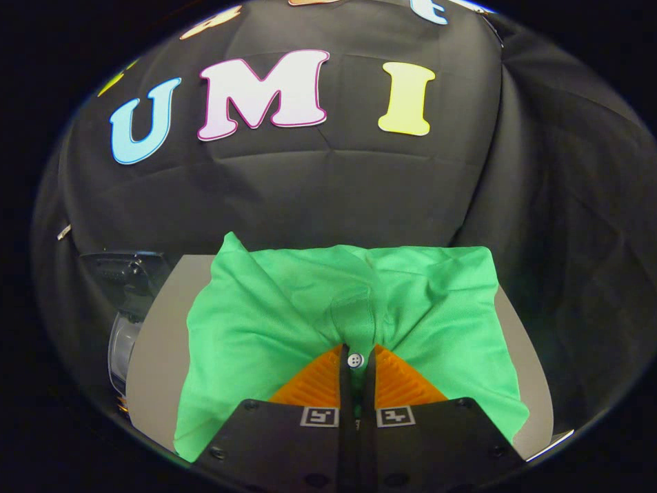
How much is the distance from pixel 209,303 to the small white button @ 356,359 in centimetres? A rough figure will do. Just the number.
13
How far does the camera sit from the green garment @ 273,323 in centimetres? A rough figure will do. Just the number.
15
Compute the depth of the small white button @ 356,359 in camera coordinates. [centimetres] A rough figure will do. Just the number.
11
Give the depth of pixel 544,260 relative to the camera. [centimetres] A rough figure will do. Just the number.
46
